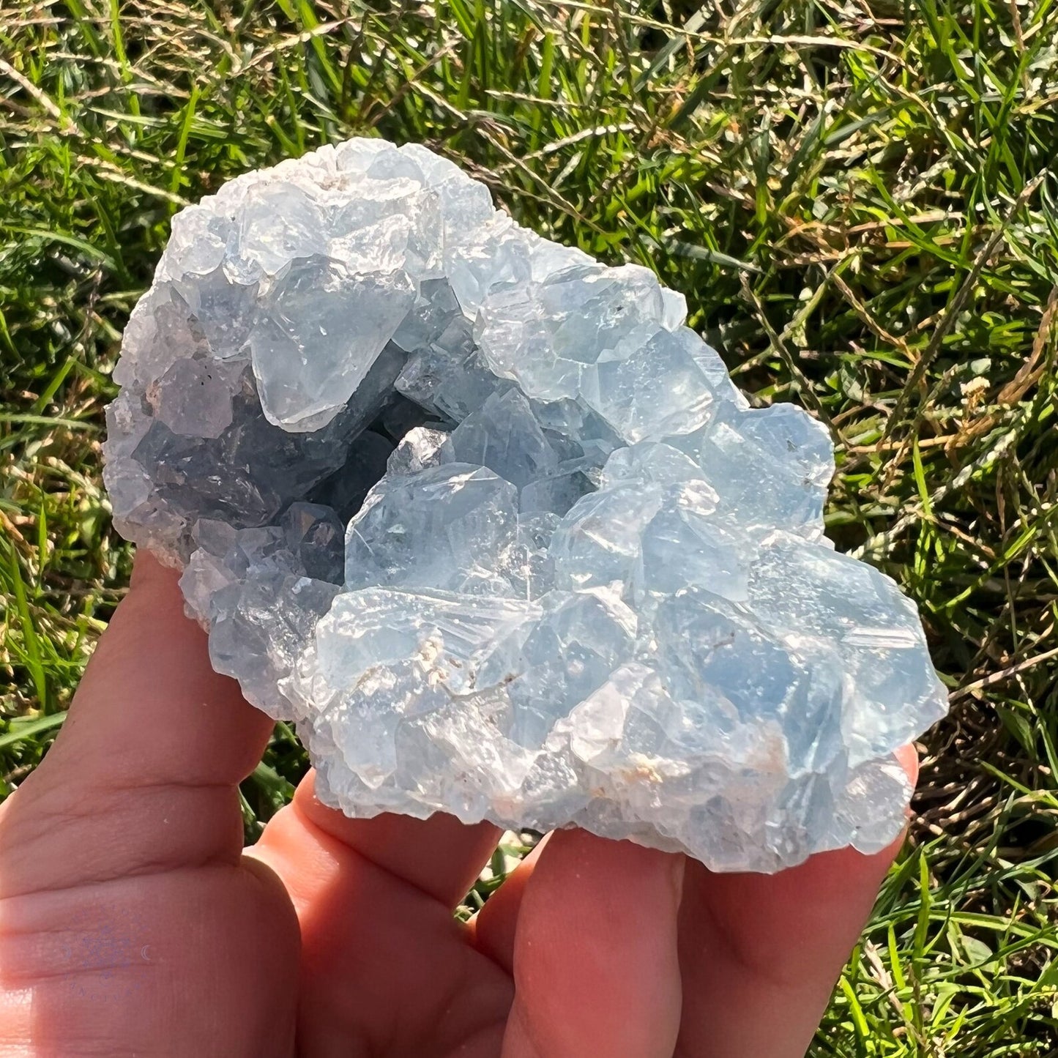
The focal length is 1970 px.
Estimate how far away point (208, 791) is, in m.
0.226
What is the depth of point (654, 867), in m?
0.198
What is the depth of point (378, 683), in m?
0.194
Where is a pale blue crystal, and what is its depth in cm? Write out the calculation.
Position in the image: (506, 526)
Opposite edges: (157, 272), (899, 818)
Apparent span = √((899 − 157)² + (818 − 272)²) = 921 px
Real span ≈ 9.6 cm
Depth = focal length × real span ÷ apparent span = 1970 × 9.6 ÷ 921 = 20.5 cm
